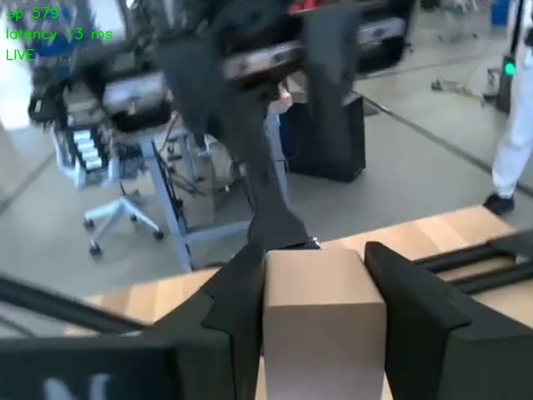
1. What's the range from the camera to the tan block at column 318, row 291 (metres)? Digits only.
0.09
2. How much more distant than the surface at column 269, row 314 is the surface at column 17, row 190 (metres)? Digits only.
2.76
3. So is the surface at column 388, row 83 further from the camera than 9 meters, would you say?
no
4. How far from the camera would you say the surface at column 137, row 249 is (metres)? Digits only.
1.96
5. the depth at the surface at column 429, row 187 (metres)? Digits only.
2.05
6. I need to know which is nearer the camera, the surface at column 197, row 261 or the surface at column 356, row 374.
surface at column 356, row 374
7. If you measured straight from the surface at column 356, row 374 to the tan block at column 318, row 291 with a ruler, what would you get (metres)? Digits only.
0.02
